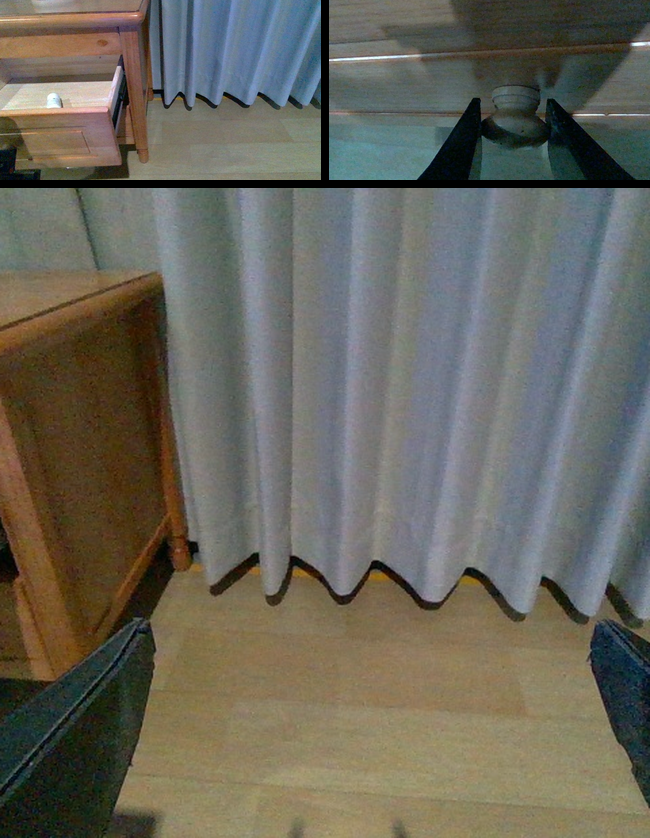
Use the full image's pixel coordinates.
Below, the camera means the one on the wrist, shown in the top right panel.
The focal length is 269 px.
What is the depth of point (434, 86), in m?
0.103
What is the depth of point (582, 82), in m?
0.091
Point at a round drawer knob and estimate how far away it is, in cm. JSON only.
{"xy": [513, 113], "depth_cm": 8.8}
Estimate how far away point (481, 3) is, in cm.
6.0
